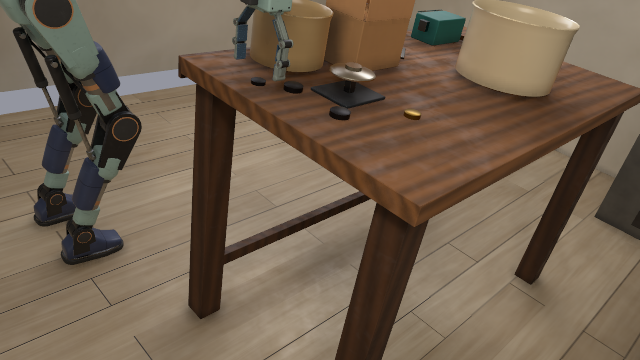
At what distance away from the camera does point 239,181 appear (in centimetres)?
217.3

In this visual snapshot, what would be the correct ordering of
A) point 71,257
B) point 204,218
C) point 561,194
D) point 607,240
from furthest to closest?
point 607,240, point 561,194, point 71,257, point 204,218

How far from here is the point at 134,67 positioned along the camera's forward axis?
2954mm

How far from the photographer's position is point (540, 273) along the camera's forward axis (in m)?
1.917

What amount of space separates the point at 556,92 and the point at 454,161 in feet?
2.127

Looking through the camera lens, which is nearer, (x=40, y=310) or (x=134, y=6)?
(x=40, y=310)

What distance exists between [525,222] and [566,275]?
34.7 centimetres

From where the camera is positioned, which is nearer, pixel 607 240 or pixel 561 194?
pixel 561 194

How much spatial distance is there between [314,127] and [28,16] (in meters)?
0.764

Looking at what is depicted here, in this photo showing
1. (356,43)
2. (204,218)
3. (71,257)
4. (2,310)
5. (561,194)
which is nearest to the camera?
(356,43)

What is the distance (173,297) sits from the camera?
5.093 ft

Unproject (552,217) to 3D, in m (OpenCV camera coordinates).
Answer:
(0.816, 0.132, 1.759)

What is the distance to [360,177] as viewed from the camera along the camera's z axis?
82.8 centimetres

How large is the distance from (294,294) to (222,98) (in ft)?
2.675

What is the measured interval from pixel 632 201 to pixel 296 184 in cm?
152.7

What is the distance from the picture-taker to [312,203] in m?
2.120

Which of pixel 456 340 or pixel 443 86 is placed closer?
pixel 443 86

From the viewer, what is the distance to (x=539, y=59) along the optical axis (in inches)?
48.04

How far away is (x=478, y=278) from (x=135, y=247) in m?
1.242

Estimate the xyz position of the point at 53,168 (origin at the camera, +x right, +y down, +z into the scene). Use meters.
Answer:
(-0.879, -0.038, 1.652)

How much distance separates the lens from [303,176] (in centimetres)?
229.6

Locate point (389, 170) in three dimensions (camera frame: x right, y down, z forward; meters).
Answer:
(0.116, -0.016, 0.834)

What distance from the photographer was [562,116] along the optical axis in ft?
3.959
